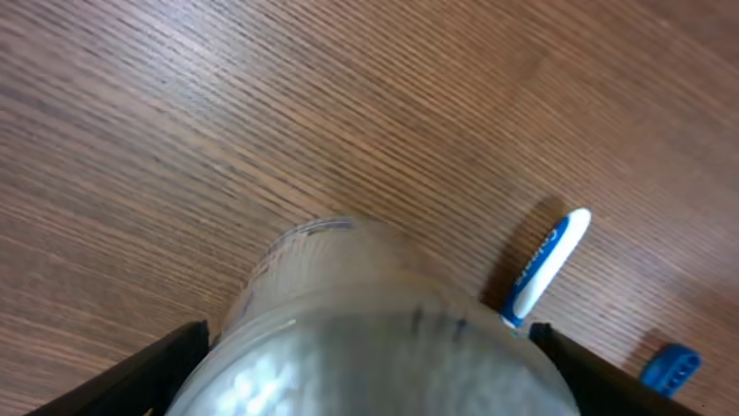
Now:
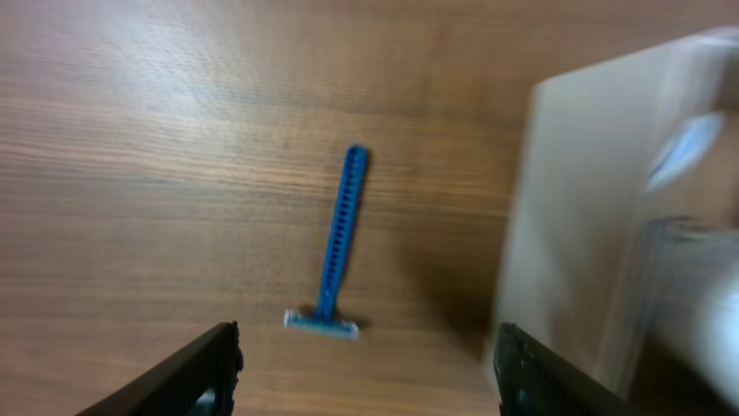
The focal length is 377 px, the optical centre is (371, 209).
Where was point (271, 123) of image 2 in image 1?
[605, 281]
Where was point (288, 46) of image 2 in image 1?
[666, 204]
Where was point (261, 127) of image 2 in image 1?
[592, 282]
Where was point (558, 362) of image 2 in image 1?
on the gripper
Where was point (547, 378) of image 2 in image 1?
on the gripper
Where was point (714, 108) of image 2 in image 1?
out of view
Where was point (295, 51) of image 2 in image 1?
[670, 213]
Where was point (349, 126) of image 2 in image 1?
[676, 316]
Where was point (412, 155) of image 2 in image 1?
[716, 370]
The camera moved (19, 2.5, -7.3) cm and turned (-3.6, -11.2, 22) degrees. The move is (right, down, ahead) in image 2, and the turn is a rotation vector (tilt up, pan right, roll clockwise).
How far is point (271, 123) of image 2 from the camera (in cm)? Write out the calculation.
Same point in image 1: (605, 281)
Lens distortion: small
With the camera's turn undone = (605, 281) rotated by (3.6, 11.2, -22) degrees = (728, 144)
Disparity in x = 728 − 271 = 457 px
Pixels from centre = 728 − 371 = 357 px
Depth = (focal length × move right − pixels from centre × move ahead) / disparity = (377 × 19 − 357 × (-7.3)) / 457 = (7163 − (-2606.1)) / 457 = 9769.1 / 457 = 21.4 cm
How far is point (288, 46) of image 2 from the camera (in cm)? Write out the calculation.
Same point in image 1: (666, 204)
Lens distortion: small
With the camera's turn undone = (666, 204) rotated by (3.6, 11.2, -22) degrees = (776, 27)
Disparity in x = 776 − 288 = 488 px
Pixels from centre = 776 − 371 = 405 px
Depth = (focal length × move right − pixels from centre × move ahead) / disparity = (377 × 19 − 405 × (-7.3)) / 488 = (7163 − (-2956.5)) / 488 = 10119.5 / 488 = 20.7 cm
